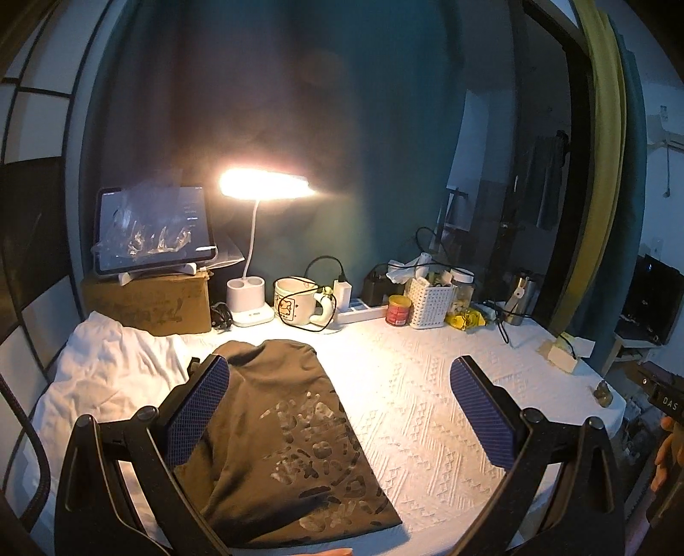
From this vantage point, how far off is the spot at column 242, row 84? It's 37.3cm away.
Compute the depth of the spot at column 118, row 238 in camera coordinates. Maybe 27.7cm.
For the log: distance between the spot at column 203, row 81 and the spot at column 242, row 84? Around 8.7cm, point to point.
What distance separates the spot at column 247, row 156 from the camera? Depth: 44.4cm.
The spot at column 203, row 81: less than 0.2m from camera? no
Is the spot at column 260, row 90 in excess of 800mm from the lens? no
